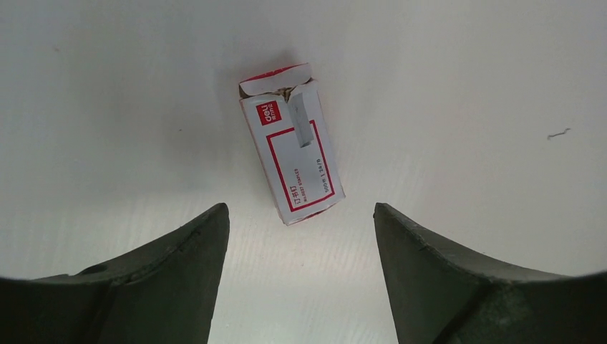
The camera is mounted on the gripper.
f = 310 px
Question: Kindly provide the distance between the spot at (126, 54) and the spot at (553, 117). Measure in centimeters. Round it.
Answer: The distance is about 28 cm.

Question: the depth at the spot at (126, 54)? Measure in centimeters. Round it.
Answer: Close to 14 cm.

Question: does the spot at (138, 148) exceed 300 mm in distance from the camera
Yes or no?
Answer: no

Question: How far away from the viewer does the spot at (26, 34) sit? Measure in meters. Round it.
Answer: I'd estimate 0.13 m.

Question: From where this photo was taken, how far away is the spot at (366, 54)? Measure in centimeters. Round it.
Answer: 17 cm, roughly.

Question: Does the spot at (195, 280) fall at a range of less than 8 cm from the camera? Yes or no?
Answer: no

